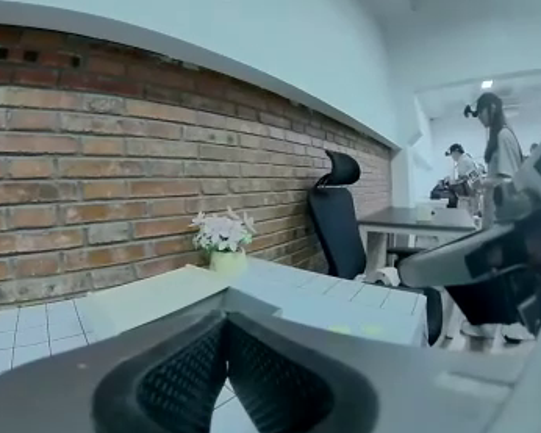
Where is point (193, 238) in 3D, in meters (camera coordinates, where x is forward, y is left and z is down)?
(0.734, 0.247, 0.074)

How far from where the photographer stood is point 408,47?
2.421 metres

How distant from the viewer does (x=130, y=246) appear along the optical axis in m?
0.576

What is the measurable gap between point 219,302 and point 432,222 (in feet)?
5.279

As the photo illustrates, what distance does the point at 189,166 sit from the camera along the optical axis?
0.711 metres

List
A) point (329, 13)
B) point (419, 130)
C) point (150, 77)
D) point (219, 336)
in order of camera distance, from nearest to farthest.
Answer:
point (219, 336), point (150, 77), point (329, 13), point (419, 130)

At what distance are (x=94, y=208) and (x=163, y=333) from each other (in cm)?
57.9

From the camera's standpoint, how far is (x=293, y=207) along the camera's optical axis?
1155 millimetres

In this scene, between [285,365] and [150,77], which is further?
[150,77]

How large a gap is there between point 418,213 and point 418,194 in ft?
5.054

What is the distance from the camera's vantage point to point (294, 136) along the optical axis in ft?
3.790

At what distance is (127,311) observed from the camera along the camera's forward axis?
1.079ft

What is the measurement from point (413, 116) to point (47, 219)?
3311 millimetres

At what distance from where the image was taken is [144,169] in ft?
1.949

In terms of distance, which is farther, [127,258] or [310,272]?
[310,272]

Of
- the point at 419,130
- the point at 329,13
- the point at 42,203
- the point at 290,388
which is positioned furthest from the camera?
the point at 419,130

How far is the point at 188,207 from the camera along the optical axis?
0.716m

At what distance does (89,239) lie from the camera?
48.9 cm

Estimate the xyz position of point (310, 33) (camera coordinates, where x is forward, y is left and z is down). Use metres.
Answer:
(1.048, -0.250, -0.940)

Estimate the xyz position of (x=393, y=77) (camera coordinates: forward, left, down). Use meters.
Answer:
(2.576, -1.581, -1.651)

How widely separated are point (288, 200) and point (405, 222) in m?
0.983

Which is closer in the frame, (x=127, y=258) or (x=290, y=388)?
(x=290, y=388)

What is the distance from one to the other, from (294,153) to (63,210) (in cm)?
100.2
